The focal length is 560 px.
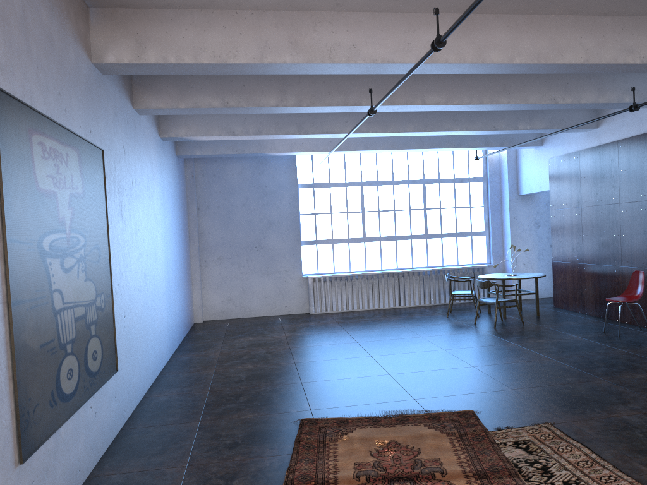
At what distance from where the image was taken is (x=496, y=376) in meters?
6.67

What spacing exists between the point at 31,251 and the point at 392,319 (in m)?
8.48

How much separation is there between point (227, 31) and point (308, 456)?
3929 mm

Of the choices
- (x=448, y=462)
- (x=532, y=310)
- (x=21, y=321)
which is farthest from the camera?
(x=532, y=310)

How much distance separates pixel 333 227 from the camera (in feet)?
43.0

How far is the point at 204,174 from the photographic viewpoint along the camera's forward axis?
41.0 ft

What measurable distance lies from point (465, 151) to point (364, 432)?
997 cm

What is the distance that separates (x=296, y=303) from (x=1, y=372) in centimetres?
994

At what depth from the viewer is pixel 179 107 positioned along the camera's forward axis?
7028 millimetres

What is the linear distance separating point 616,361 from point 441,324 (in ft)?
12.3

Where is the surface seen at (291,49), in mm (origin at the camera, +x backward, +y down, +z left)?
(-5436, -1994, 543)

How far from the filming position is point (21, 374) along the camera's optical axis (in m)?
3.21

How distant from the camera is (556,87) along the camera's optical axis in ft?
25.8

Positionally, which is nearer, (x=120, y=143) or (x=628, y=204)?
(x=120, y=143)

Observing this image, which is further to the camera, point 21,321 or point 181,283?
point 181,283

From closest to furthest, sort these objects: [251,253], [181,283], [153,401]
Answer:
[153,401] < [181,283] < [251,253]

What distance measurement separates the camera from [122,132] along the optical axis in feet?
20.4

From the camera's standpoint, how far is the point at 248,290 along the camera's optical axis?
12716 millimetres

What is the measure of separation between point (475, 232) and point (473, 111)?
177 inches

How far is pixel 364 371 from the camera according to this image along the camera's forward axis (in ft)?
23.6

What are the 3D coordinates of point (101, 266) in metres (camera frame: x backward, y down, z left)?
(-5.02, 0.10, 2.21)

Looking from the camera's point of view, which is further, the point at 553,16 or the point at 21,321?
the point at 553,16

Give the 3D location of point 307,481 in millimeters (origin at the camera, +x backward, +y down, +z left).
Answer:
(-3984, 1616, 283)
